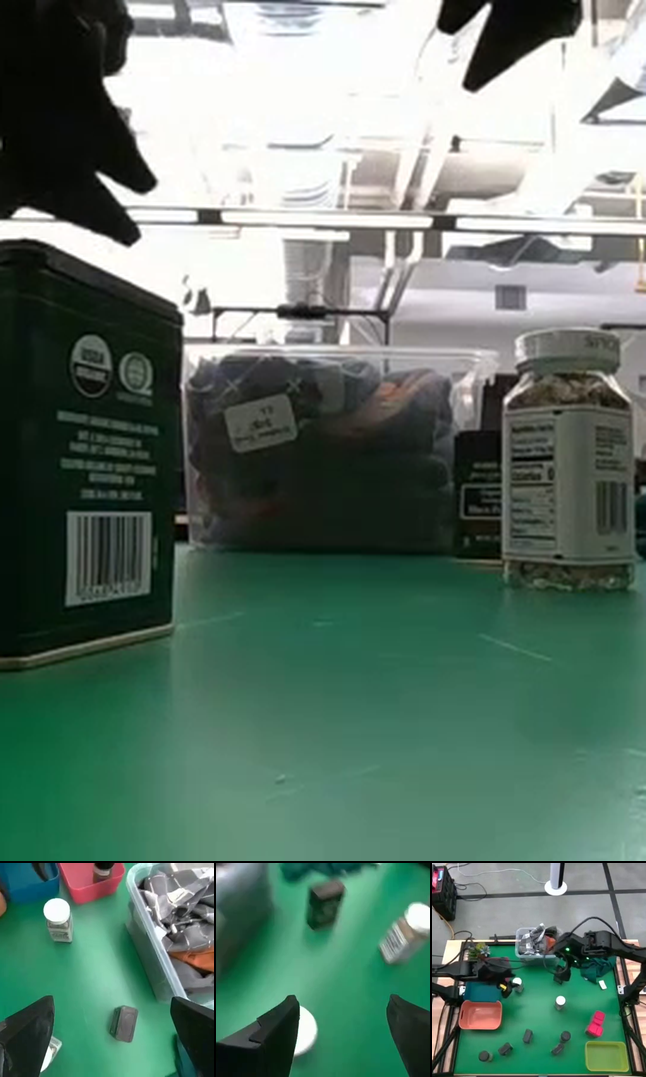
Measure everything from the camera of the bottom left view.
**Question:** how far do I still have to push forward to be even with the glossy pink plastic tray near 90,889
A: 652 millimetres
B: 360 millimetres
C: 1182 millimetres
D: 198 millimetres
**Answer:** B

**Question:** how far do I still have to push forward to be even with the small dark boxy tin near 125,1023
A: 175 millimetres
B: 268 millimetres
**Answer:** A

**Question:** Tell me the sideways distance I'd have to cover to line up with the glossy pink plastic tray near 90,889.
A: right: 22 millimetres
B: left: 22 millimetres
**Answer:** B

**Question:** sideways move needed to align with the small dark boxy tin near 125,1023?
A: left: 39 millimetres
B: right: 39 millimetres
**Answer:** B

